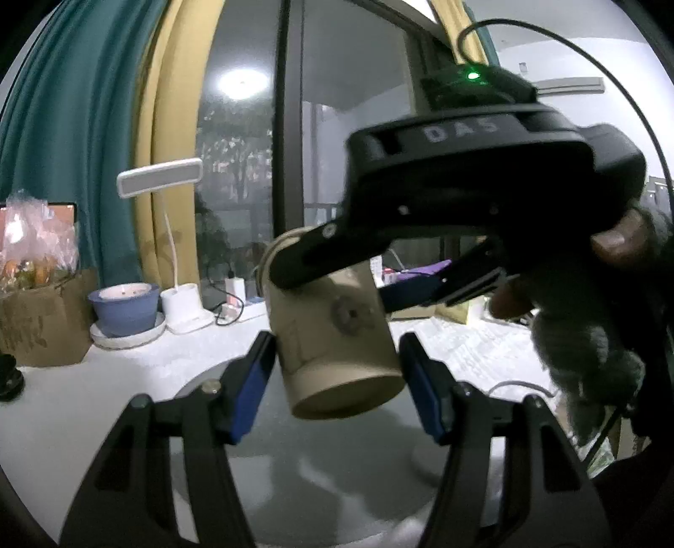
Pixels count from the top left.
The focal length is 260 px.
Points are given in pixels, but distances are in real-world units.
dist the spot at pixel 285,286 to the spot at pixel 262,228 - 67.5 centimetres
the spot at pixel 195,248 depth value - 52.2 centimetres
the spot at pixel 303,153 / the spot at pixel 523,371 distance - 79.9 centimetres
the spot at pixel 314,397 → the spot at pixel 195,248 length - 54.1 centimetres
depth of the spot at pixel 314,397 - 9.0 centimetres
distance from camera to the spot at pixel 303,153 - 76.0 centimetres
